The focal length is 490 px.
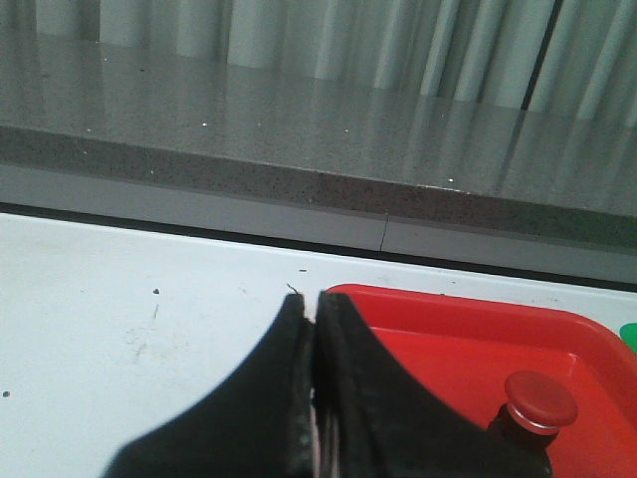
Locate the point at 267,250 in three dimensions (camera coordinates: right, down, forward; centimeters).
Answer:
(-5.8, 3.7, 54.4)

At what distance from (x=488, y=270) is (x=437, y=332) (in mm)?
174

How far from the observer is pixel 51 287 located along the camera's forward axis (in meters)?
0.42

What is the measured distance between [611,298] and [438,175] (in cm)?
23.9

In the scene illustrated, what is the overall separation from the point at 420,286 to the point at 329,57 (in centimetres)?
69.3

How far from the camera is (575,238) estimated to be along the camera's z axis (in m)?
0.55

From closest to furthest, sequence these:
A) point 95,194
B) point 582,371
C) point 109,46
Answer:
1. point 582,371
2. point 95,194
3. point 109,46

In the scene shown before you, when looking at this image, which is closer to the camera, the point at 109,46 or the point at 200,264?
the point at 200,264

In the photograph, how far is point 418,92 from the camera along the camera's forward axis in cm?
111.7

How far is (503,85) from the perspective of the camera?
1.10m

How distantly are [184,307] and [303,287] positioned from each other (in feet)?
0.38

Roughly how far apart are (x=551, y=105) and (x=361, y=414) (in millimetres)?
1223

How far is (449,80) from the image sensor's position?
3.662 feet

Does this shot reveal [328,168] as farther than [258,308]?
Yes

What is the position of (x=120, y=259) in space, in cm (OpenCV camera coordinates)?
(-19.5, 4.2, 48.2)

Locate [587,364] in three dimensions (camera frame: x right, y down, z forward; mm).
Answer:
(234, 129, 429)

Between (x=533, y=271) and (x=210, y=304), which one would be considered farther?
(x=533, y=271)

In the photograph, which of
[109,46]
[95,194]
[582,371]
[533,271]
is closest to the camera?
[582,371]

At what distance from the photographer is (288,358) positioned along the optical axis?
0.288ft

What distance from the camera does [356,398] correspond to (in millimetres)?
74

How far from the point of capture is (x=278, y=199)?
1.742 feet

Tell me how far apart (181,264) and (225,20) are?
0.73 meters

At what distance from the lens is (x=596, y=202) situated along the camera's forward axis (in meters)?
0.56
